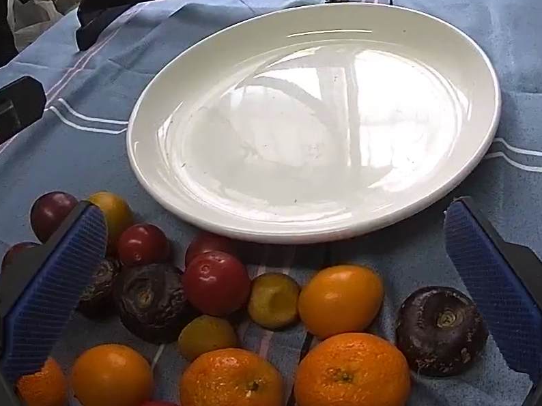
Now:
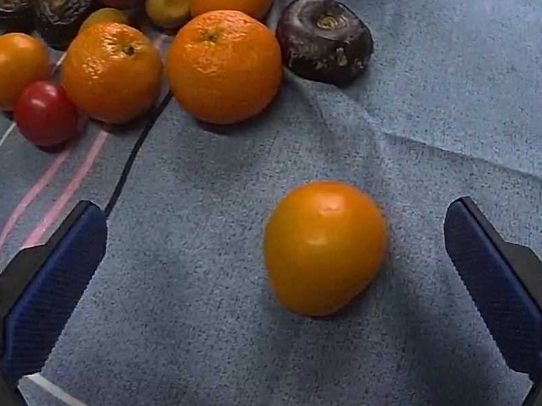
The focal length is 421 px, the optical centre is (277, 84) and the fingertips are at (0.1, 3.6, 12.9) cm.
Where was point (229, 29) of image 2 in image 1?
[362, 367]
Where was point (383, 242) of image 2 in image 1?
out of view
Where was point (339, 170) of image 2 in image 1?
out of view
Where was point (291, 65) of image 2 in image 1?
[417, 371]
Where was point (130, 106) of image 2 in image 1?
out of view
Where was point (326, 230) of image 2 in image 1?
out of view
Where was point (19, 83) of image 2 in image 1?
[127, 403]
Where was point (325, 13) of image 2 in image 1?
[443, 309]
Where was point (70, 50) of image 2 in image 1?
[183, 378]
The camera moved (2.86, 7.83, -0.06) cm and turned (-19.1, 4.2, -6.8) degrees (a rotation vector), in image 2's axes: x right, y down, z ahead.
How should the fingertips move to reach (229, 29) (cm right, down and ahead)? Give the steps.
In image 1: (362, 367)
Lens distortion: too large to triangulate
Depth by eye ≈ 15.5 cm
Right of the camera = (x − centre x) × depth ÷ focal length = (229 − 277) × 15.5 ÷ 421 = -1.8 cm
Down from the camera = (y − centre y) × depth ÷ focal length = (29 − 84) × 15.5 ÷ 421 = -2.0 cm
Offset = (right, down, depth) − fingertips = (-1.8, -2.0, 15.5) − (0.1, 3.6, 12.9) = (-1.9, -5.6, 2.6) cm
Would the fingertips close on that exact spot? no
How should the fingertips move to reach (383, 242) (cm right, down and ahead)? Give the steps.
In image 1: out of view, so can't triangulate
Depth by eye ≈ 11.4 cm
Right of the camera ≈ 3.1 cm
Down from the camera ≈ 4.6 cm
Offset = (right, down, depth) − fingertips = (3.1, 4.6, 11.4) − (0.1, 3.6, 12.9) = (3.0, 1.0, -1.5) cm
Would the fingertips close on that exact spot? maybe
